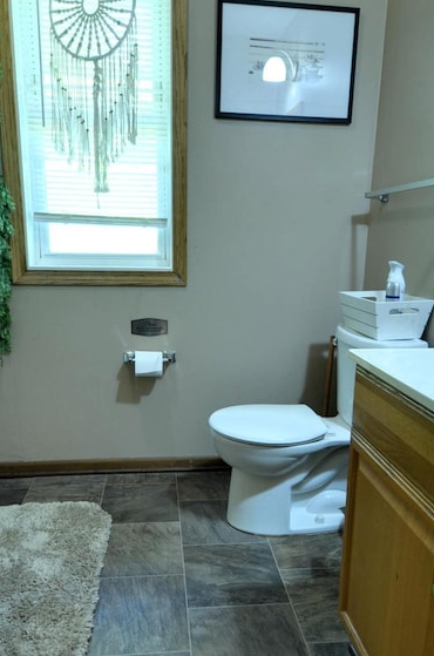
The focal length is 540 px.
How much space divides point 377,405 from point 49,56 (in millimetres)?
1891

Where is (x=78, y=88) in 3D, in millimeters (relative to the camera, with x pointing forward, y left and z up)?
(2227, 549, 943)

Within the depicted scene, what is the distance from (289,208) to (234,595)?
61.4 inches

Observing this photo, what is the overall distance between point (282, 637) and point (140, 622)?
1.36 feet

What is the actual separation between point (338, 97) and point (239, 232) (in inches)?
27.0

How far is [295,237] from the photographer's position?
239 centimetres

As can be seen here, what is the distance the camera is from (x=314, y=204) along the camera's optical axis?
93.7 inches

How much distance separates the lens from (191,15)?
219 centimetres

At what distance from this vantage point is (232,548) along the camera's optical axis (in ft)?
6.23

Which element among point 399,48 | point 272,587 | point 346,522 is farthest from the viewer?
point 399,48

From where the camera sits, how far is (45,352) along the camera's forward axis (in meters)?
2.35

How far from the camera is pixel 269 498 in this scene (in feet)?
6.45

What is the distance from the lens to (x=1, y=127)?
7.11 ft

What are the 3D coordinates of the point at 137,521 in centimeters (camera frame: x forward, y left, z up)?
(207, 31, -76)

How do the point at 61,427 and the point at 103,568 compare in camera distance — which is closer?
the point at 103,568

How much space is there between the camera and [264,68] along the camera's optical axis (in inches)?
88.4

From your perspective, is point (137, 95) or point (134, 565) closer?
point (134, 565)

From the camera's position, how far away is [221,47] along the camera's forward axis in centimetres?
221

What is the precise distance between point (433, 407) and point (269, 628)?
96 cm

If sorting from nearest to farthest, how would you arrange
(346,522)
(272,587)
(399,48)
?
(346,522) < (272,587) < (399,48)

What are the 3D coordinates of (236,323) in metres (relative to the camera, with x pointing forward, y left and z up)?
(2.42, -0.09, 0.01)

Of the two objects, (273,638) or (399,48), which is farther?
(399,48)

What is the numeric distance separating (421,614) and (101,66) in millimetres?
2163
